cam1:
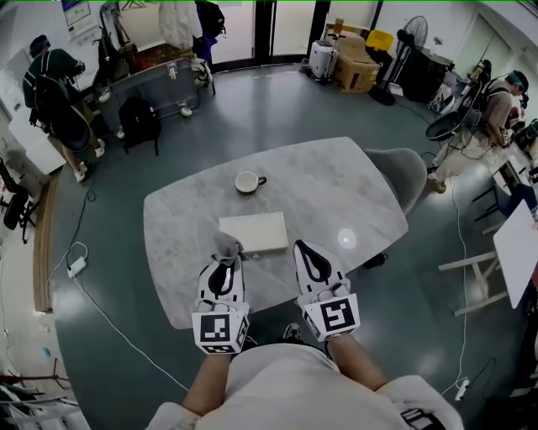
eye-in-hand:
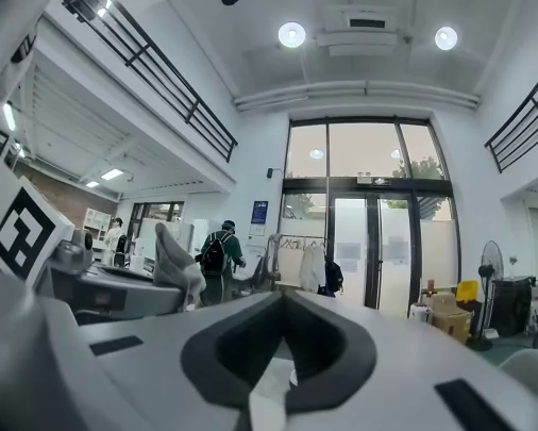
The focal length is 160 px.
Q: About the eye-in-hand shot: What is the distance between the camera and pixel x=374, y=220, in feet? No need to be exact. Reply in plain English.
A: Along the camera's viewing axis, pixel x=374, y=220 is 8ft out.
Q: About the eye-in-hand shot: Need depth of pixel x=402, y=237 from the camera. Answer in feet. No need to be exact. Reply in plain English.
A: Measured from the camera, pixel x=402, y=237 is 7ft away.
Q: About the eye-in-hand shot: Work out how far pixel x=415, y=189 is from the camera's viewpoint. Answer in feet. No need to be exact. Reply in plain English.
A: Along the camera's viewing axis, pixel x=415, y=189 is 8ft out.
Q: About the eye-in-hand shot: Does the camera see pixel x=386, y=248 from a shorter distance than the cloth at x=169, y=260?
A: No
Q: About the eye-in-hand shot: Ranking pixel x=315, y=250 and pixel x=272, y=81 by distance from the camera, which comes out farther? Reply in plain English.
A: Measured from the camera, the farther of pixel x=315, y=250 and pixel x=272, y=81 is pixel x=272, y=81.
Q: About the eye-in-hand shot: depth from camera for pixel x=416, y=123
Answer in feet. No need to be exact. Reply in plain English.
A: The depth at pixel x=416, y=123 is 8ft.
